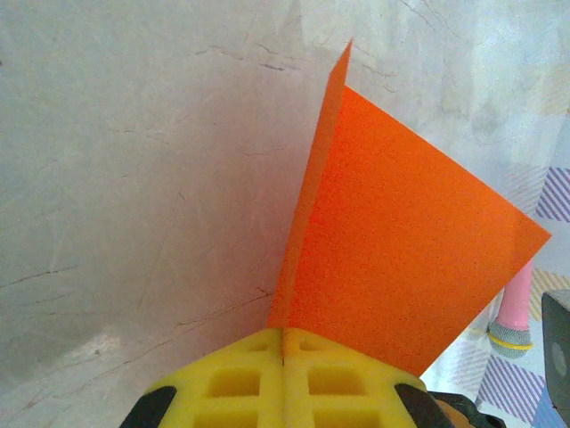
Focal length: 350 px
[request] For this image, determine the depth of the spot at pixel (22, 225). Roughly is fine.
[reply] approx. 3 in
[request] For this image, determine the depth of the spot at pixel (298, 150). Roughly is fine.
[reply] approx. 5 in
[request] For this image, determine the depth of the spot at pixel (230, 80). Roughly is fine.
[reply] approx. 4 in
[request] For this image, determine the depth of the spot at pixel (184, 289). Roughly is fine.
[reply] approx. 4 in
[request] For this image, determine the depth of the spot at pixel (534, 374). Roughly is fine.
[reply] approx. 23 in
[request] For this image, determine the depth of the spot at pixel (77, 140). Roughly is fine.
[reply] approx. 3 in
